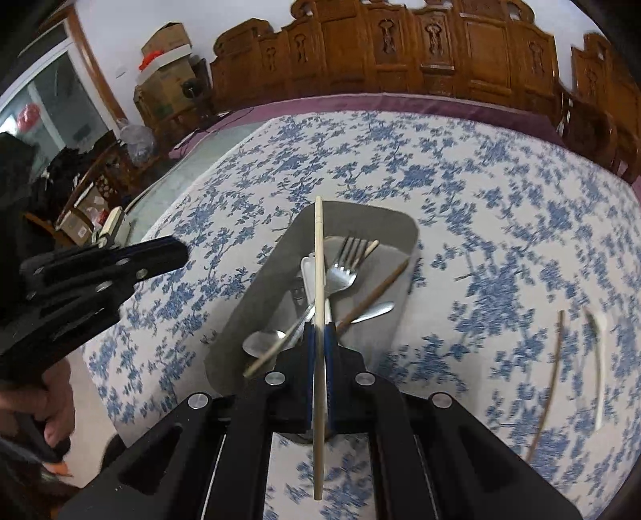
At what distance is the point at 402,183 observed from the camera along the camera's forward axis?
0.323 metres

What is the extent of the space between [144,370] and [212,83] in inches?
77.18

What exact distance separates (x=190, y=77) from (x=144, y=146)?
0.621m

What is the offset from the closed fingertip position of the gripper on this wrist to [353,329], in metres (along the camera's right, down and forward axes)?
(0.030, 0.017, 0.091)

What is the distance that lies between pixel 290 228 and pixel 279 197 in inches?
5.75

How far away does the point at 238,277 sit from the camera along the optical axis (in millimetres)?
296

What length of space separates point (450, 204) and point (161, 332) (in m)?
0.419

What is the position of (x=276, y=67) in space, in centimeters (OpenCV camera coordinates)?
(-25.4, -120.1, 108.3)

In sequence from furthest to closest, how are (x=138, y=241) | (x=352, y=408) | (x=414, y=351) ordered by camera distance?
(x=138, y=241) > (x=414, y=351) > (x=352, y=408)

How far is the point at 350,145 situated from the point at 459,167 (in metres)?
0.206

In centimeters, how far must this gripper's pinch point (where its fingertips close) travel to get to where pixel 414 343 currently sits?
11.1

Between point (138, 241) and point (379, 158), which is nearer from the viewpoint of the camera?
point (379, 158)

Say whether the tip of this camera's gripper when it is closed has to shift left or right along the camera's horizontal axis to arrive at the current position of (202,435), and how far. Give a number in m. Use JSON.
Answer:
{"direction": "left", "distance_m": 0.035}

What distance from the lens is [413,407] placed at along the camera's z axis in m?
0.069

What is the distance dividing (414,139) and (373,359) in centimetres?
39.4

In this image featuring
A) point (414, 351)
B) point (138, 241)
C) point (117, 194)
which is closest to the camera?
point (414, 351)

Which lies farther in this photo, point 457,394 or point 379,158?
point 379,158

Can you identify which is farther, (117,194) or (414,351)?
(117,194)

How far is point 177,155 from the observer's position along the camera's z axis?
1.180 metres

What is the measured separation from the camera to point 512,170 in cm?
28.8

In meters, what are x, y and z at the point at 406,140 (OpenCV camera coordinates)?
(0.163, -0.240, 0.392)

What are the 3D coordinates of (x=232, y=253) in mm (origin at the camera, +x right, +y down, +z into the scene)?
(-120, -22, 326)

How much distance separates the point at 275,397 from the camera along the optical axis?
7.3 centimetres

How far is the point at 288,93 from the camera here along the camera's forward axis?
3.847 feet

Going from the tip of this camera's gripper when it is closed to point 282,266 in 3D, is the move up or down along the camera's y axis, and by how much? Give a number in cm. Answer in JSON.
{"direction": "up", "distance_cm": 4.0}

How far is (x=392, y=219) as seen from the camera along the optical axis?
22.8cm

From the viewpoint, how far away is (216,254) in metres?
0.334
